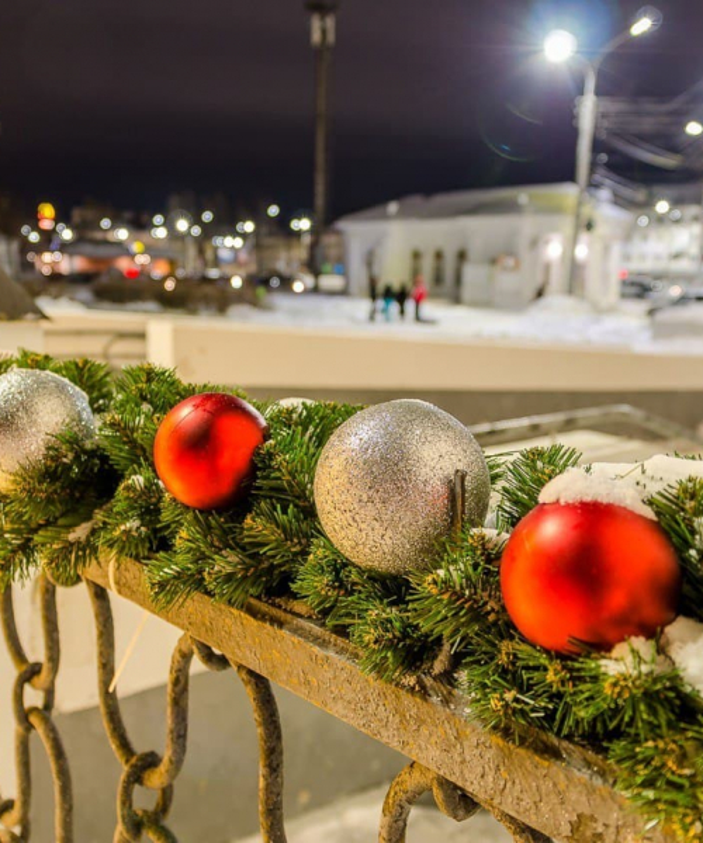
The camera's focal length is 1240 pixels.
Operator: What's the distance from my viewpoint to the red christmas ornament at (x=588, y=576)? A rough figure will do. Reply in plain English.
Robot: The red christmas ornament at (x=588, y=576) has a depth from the camera of 0.61 m.
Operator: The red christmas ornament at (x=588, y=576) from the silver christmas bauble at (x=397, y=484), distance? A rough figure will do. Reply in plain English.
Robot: A string stretched from the red christmas ornament at (x=588, y=576) to the silver christmas bauble at (x=397, y=484) would measure 0.11 m.
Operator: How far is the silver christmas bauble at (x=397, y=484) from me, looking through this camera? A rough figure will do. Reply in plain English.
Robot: Measured from the camera, the silver christmas bauble at (x=397, y=484) is 0.64 m away.
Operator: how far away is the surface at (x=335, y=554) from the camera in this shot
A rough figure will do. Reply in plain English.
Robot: The surface at (x=335, y=554) is at a depth of 0.65 m.
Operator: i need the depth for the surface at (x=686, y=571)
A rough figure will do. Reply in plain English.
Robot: The depth of the surface at (x=686, y=571) is 0.61 m.
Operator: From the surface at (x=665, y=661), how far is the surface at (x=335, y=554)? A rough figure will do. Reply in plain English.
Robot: The direct distance between the surface at (x=665, y=661) and the surface at (x=335, y=554) works out to 0.17 m.
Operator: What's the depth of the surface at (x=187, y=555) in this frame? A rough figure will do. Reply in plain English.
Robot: The depth at the surface at (x=187, y=555) is 0.66 m.
